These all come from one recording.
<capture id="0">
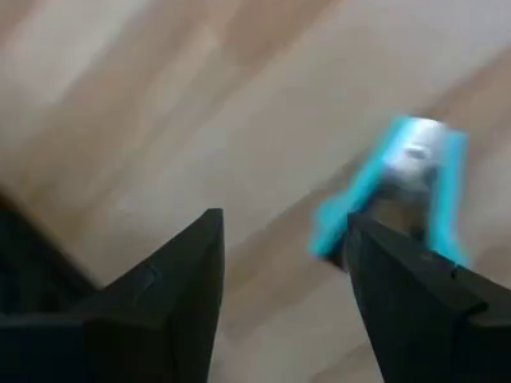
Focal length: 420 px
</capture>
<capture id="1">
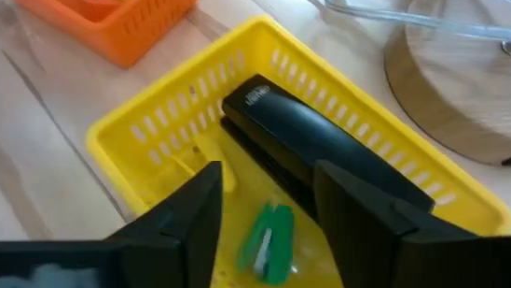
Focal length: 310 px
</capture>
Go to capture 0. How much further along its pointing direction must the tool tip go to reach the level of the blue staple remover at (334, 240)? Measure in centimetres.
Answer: about 4.2 cm
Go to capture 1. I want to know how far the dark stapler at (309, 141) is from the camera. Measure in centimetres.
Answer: about 14.9 cm
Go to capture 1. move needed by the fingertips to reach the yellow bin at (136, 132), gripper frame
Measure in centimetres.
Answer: left 6.3 cm / up 0.2 cm / forward 4.0 cm
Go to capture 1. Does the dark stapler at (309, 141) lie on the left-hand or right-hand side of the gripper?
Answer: right
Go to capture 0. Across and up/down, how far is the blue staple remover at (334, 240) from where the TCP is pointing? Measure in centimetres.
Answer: right 2.3 cm / down 2.9 cm
